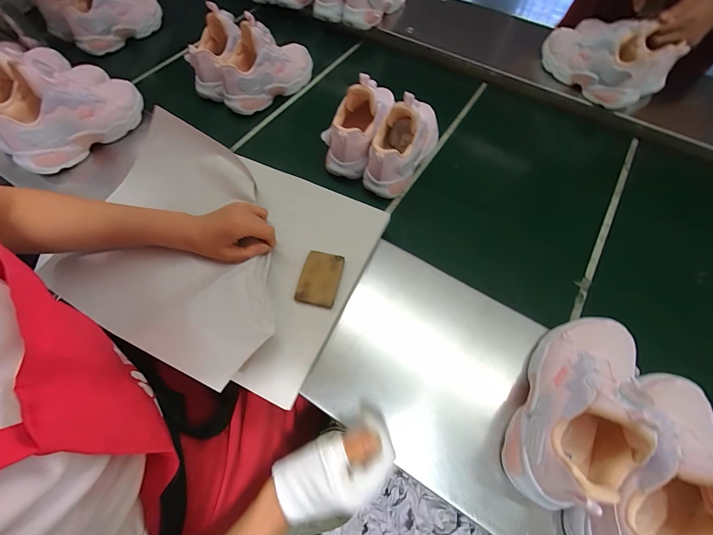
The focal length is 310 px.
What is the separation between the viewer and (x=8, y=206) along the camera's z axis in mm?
339

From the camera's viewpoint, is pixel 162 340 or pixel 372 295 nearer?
pixel 162 340

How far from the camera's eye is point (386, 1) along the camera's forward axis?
0.696 meters

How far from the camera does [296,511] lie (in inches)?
10.82

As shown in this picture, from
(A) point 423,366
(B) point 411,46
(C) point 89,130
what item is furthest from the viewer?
(A) point 423,366

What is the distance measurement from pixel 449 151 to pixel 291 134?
69.5cm

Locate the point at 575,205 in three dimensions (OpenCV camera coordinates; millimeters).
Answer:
(878, -248, 1230)

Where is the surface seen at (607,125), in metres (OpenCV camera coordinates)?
(0.516, -0.293, 0.633)

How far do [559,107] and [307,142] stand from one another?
70.7cm

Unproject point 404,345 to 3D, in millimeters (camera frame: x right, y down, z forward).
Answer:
(189, 308, 1220)

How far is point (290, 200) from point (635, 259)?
0.874 meters

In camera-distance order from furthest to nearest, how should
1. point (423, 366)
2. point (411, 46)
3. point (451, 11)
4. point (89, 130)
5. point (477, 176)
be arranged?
1. point (477, 176)
2. point (423, 366)
3. point (451, 11)
4. point (411, 46)
5. point (89, 130)

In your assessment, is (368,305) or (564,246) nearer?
(368,305)

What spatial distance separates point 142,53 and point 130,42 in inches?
1.04

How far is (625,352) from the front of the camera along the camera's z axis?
1.054ft

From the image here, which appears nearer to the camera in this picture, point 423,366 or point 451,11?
point 451,11

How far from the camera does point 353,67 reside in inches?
30.31

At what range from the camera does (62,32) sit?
692 millimetres

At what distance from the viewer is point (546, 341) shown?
37.0 cm

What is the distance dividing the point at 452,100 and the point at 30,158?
0.863 metres

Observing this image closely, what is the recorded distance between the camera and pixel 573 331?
0.360 metres

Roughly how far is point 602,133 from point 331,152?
24.41 inches

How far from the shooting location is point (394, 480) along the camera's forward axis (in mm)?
637
